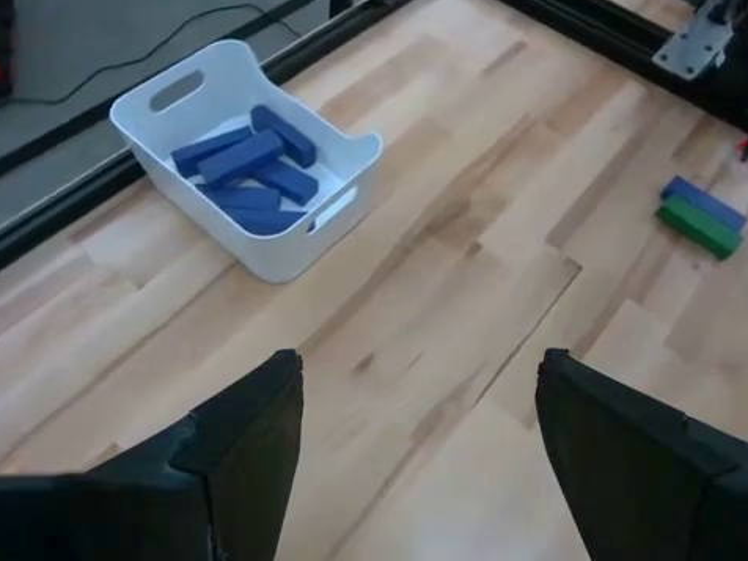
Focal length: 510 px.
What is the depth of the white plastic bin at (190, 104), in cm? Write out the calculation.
Real size: about 20.6 cm
Opposite edges: (165, 73), (346, 231)
Size in the image = sqrt((346 - 165)^2 + (231 - 73)^2) = 240 px
Distance from the camera = focal length * real size / size in the image = 510 * 20.6 / 240 = 43.8 cm
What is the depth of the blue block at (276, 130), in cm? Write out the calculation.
Real size: about 7.9 cm
Opposite edges: (252, 110), (314, 161)
Size in the image = sqrt((314 - 252)^2 + (161 - 110)^2) = 80 px
Distance from the camera = focal length * real size / size in the image = 510 * 7.9 / 80 = 50.4 cm
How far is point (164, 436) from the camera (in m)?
0.068
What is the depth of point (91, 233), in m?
0.440
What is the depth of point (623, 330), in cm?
42.3
